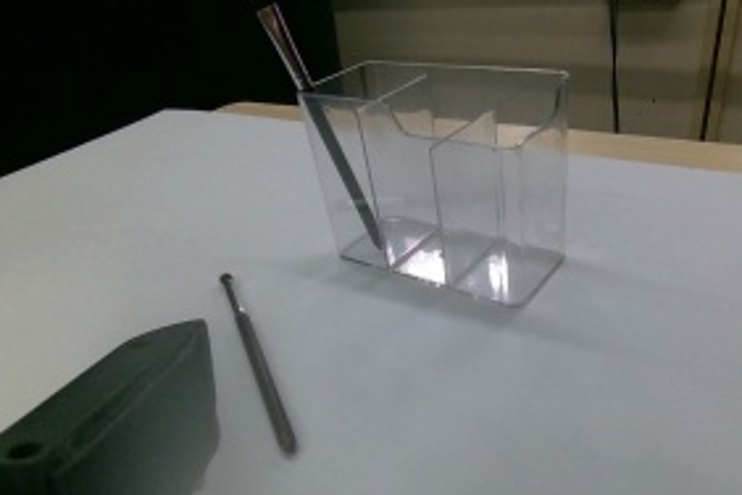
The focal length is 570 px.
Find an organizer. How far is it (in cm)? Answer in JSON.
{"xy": [469, 204], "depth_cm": 26.6}
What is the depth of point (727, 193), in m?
0.359
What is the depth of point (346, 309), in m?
0.306
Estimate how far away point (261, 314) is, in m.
0.310
